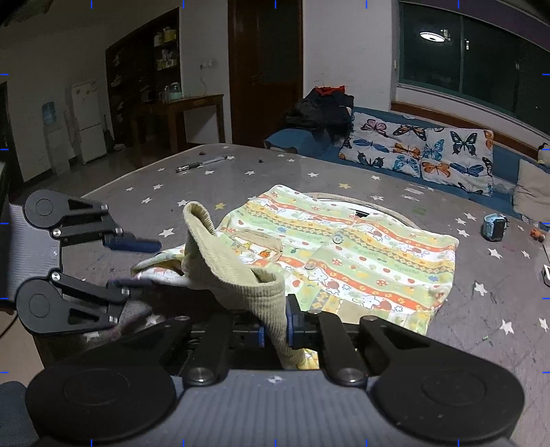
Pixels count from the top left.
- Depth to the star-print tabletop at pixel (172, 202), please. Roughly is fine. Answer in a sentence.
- The camera sees the star-print tabletop at pixel (172, 202) at a depth of 444mm.
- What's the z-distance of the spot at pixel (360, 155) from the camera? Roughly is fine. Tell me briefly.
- The depth of the spot at pixel (360, 155) is 1629mm.
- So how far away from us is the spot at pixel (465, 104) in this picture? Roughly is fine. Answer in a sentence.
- The photo places the spot at pixel (465, 104) at a depth of 1627mm.
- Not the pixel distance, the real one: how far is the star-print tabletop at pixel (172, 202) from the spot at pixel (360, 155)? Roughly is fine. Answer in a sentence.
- From the star-print tabletop at pixel (172, 202) to the spot at pixel (360, 155) it is 1506mm.
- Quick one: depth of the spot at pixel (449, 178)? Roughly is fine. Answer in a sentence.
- The camera sees the spot at pixel (449, 178) at a depth of 1410mm.
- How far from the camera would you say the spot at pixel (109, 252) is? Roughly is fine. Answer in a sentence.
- The z-distance from the camera to the spot at pixel (109, 252) is 317mm.
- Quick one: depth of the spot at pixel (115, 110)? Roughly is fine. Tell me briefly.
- The depth at the spot at pixel (115, 110) is 3436mm.
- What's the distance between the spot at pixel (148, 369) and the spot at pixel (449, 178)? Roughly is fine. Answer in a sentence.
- As the crow flies, the spot at pixel (148, 369) to the spot at pixel (449, 178) is 1877mm.
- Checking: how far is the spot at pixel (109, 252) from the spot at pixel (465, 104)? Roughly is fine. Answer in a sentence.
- The estimated distance from the spot at pixel (465, 104) to the spot at pixel (109, 252) is 2721mm.
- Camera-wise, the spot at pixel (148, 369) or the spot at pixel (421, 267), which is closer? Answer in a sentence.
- Between the spot at pixel (421, 267) and the spot at pixel (148, 369), the nearer to the camera turns out to be the spot at pixel (148, 369).
